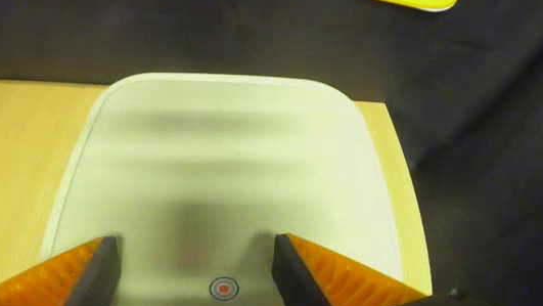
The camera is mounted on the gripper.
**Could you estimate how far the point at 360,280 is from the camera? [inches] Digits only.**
4.6

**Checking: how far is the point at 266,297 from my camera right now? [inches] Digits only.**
6.4

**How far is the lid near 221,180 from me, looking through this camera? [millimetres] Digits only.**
201

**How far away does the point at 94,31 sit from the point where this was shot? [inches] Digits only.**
15.9

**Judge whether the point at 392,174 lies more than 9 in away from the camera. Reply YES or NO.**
YES

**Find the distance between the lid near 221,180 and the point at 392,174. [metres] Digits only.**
0.445

